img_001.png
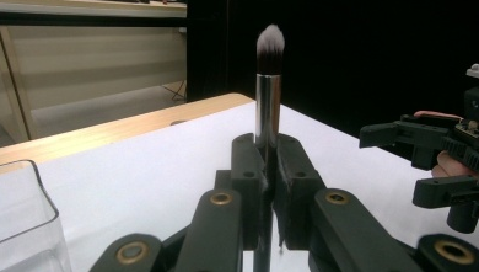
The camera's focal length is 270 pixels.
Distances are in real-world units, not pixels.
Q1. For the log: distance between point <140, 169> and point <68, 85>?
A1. 1.28 meters

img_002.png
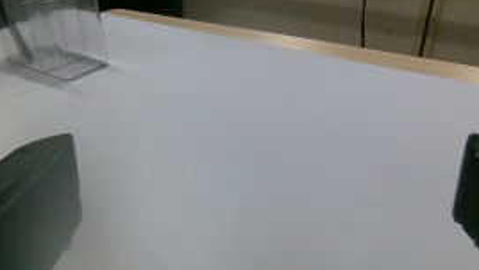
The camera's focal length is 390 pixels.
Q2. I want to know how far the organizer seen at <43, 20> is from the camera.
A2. 0.37 meters

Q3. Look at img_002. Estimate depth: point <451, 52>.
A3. 1.40 meters

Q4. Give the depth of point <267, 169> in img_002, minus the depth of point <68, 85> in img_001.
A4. -1.09 meters

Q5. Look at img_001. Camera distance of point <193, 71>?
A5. 1.46 meters

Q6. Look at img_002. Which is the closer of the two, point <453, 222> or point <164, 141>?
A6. Point <453, 222>

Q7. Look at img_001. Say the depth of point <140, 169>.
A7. 0.37 meters

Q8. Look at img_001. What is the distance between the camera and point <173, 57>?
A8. 1.80 meters

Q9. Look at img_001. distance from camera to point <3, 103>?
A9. 1.18 meters

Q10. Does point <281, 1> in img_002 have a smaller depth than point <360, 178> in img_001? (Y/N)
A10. N

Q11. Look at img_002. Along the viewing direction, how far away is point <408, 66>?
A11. 0.46 meters

